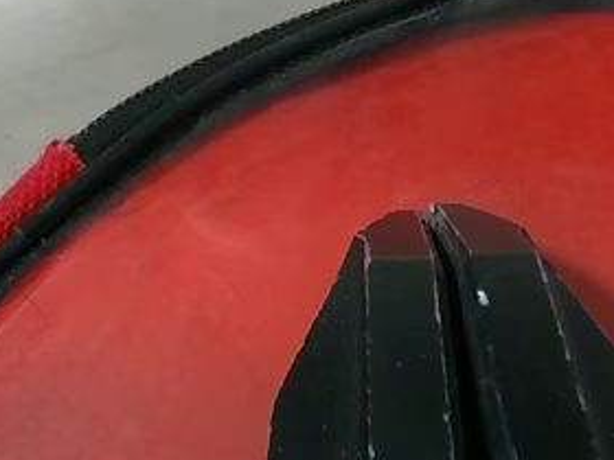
> Quick one: depth of point (145,139)?
That's 11.9 cm.
> Please compute the straight-line distance between point (5,222) and point (343,77).
Straight line: 5.0 cm.
> depth of point (5,222)
Estimated at 11.5 cm.
> How far do you reckon point (145,139) is from point (349,299)?
That's roughly 5.0 cm.
> point (404,373) or point (343,77) nearer to camera
Point (404,373) sits closer.
